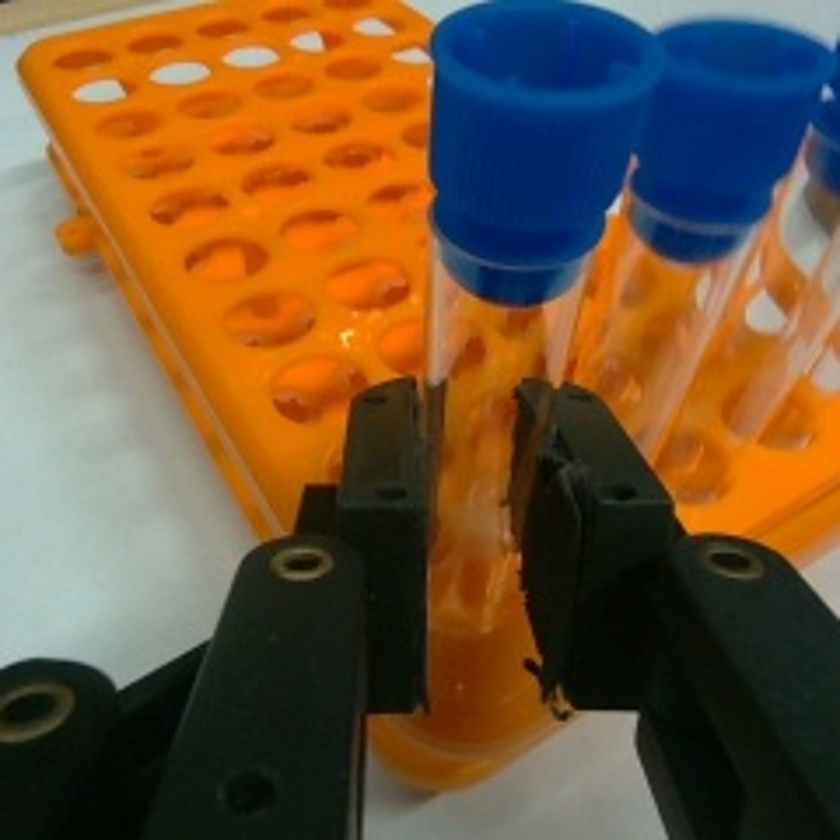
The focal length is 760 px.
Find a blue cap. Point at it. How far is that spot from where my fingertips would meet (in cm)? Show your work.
Where the fingertips would meet: pixel (464, 471), depth ~ 11.4 cm
Blue cap: pixel (544, 64), depth ~ 5.9 cm
Ahead = object depth - fingertip depth = 5.9 - 11.4 = -5.5 cm
Right of the fingertips ~ 0.2 cm
Down from the fingertips ~ -3.5 cm
Total distance = sqrt(ahead**2 + right**2 + down**2) = sqrt((-5.5)**2 + 0.2**2 + (-3.5)**2) = 6.5 cm
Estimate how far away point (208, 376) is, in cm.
14.3
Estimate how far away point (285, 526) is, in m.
0.115
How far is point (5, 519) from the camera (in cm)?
17.8
